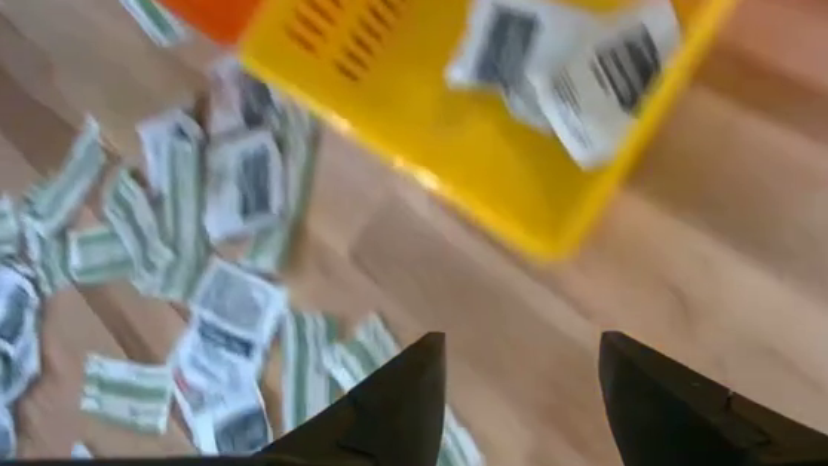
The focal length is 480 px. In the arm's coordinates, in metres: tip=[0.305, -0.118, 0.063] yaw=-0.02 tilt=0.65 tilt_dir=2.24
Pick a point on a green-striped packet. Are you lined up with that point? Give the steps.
Green-striped packet: pixel (100, 258)
Spot straight below the gripper: (598, 343)
Error right in the image ≈ -0.297 m
Error up in the image ≈ 0.046 m
Image right, in the arm's axes = (cos(yaw), sin(yaw)) = (cos(-0.02), sin(-0.02)) = (1.000, -0.020)
Image up, in the arm's axes = (-sin(yaw), cos(yaw)) = (0.020, 1.000)
Move = error right × image right + error up × image up = -0.297 × (1.000, -0.020) + 0.046 × (0.020, 1.000) = (-0.296, 0.052) m
Target = tip + move = (0.305, -0.118) + (-0.296, 0.052) = (0.009, -0.066) m
Distance to move = √((-0.296)² + 0.052²) = 0.301 m
Lined up (within 0.02 m)? 0.301 ≥ 0.02, so no
